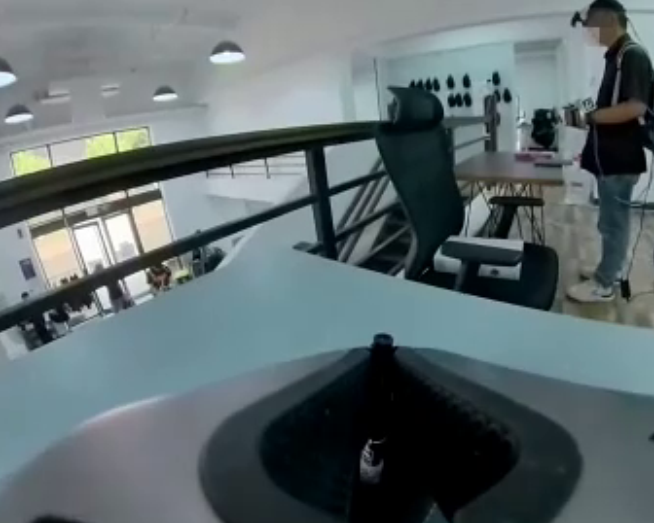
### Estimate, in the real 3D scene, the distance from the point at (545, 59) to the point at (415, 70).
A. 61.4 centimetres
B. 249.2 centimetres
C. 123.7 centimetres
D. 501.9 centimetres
B

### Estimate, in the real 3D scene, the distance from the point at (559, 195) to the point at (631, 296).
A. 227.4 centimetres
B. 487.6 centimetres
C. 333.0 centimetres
A

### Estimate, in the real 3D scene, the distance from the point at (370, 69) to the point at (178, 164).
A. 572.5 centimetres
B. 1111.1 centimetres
A

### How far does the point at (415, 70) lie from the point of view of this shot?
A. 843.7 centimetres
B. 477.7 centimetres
B

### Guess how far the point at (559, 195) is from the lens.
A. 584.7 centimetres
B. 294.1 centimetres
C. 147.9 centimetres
B

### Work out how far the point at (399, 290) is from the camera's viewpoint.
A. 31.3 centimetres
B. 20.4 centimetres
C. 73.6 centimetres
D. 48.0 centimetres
D

